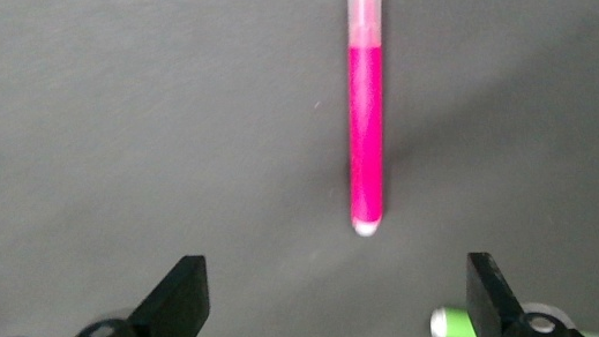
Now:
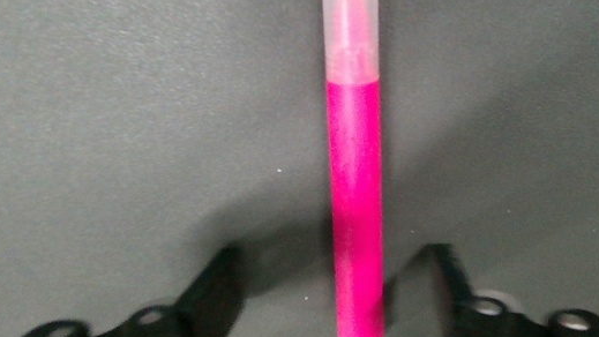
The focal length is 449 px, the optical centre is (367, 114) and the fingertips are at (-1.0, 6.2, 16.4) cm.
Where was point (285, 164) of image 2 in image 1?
[320, 100]
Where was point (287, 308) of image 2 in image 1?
[315, 199]
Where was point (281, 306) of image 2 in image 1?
[313, 198]
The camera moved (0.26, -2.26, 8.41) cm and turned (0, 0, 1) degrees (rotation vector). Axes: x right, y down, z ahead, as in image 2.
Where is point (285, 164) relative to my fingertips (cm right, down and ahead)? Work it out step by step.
In image 1: (320, 100)
Lens distortion: small
With the camera's turn undone = (320, 100) rotated by (0, 0, -1) degrees = (320, 101)
Disparity in y = 101 - 164 = -63 px
Pixels from centre = 101 - 114 = -13 px
Depth = (focal length * move down - pixels from centre * move ahead) / disparity = (449 * (-2.26) - (-13) * 8.41) / (-63) = (-1014.74 - (-109.33)) / (-63) = -905.41 / (-63) = 14.4 cm
Right of the camera = (x - centre x) * depth / focal length = (285 - 367) * 14.4 / 449 = -2.6 cm
Down from the camera = (y - centre y) * depth / focal length = (164 - 114) * 14.4 / 449 = 1.6 cm
Offset = (right, down, depth) - fingertips = (-2.6, 1.6, 14.4) - (-1.0, 6.2, 16.4) = (-1.6, -4.6, -2.0) cm
Is that point where the fingertips would close? no
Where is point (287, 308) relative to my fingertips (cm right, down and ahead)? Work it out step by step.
In image 1: (315, 199)
Lens distortion: small
With the camera's turn undone = (315, 199) rotated by (0, 0, -1) degrees = (316, 200)
Disparity in y = 200 - 308 = -108 px
Pixels from centre = 200 - 114 = 86 px
Depth = (focal length * move down - pixels from centre * move ahead) / disparity = (449 * (-2.26) - 86 * 8.41) / (-108) = (-1014.74 - 723.26) / (-108) = -1738 / (-108) = 16.1 cm
Right of the camera = (x - centre x) * depth / focal length = (287 - 367) * 16.1 / 449 = -2.9 cm
Down from the camera = (y - centre y) * depth / focal length = (308 - 114) * 16.1 / 449 = 7.0 cm
Offset = (right, down, depth) - fingertips = (-2.9, 7.0, 16.1) - (-1.0, 6.2, 16.4) = (-1.9, 0.8, -0.3) cm
Is that point where the fingertips would close? yes
